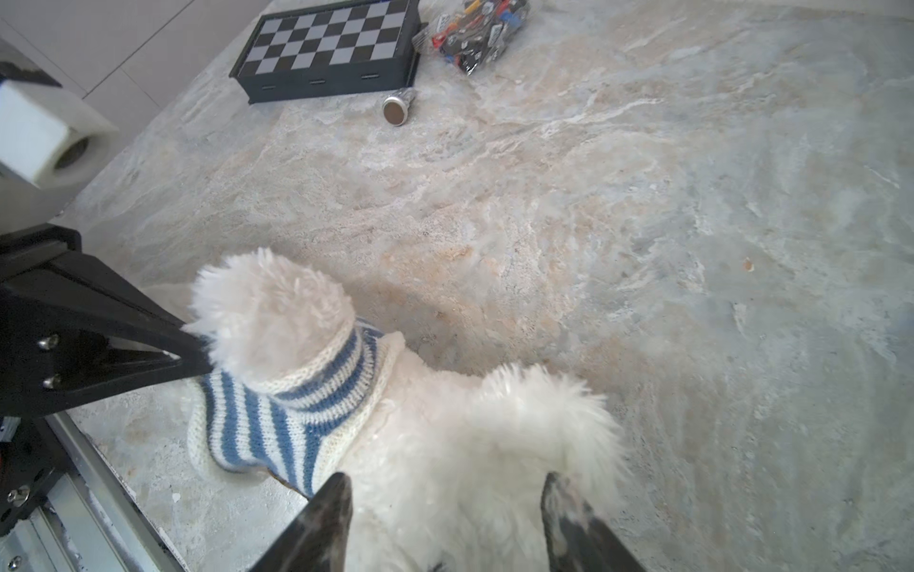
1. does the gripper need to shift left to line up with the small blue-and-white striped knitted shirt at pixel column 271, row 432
Yes
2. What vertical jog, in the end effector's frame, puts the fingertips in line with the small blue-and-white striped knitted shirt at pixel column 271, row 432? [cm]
Down: 4 cm
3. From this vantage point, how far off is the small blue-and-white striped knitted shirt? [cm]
16 cm
